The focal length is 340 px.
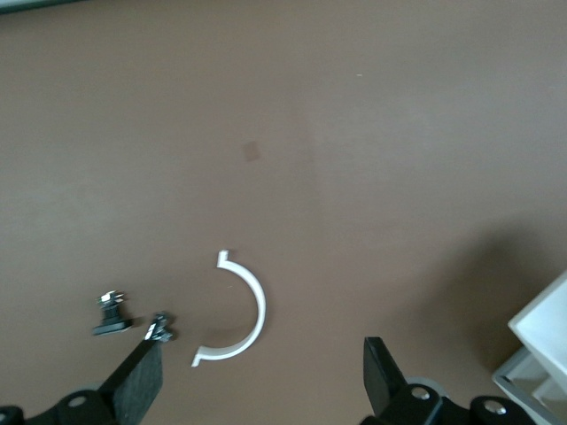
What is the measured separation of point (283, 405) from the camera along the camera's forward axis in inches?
22.87

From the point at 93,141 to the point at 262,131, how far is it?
0.270 metres

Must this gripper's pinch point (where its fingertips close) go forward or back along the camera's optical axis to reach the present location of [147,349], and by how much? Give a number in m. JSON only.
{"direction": "back", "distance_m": 0.025}

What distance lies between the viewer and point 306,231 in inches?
22.24

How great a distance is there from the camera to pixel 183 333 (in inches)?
22.33

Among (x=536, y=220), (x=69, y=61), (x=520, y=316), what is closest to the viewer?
(x=520, y=316)

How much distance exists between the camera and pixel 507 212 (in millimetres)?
575

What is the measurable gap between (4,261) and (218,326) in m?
0.359

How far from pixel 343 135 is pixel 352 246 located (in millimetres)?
183

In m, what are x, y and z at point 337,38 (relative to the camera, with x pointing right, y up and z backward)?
(0.082, 0.286, -0.548)

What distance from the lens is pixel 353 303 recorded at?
57.5cm

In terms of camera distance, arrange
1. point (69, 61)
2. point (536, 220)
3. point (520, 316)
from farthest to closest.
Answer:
point (536, 220) → point (69, 61) → point (520, 316)

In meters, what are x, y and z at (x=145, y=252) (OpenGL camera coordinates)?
(-0.229, -0.059, -0.557)

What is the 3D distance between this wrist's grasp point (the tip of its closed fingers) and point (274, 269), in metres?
0.403

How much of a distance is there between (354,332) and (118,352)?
0.396m

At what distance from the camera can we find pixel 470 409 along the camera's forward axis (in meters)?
0.100

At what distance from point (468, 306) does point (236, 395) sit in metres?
0.421

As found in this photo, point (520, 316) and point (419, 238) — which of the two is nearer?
point (520, 316)

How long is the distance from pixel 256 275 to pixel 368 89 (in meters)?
0.354

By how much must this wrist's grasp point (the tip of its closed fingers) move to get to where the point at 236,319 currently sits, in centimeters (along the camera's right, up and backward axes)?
(-7.1, -10.8, -40.5)

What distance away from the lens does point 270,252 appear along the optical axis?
0.565m

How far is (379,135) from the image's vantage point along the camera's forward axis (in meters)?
0.560

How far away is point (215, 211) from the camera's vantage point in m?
0.557

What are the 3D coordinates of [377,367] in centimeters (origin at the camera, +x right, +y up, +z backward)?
(3.3, -5.5, -12.3)

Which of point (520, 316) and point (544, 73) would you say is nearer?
point (520, 316)

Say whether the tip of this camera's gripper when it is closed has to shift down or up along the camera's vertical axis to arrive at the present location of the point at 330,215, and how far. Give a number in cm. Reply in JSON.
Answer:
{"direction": "up", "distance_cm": 6.3}

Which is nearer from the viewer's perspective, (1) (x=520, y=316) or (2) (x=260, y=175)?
(1) (x=520, y=316)
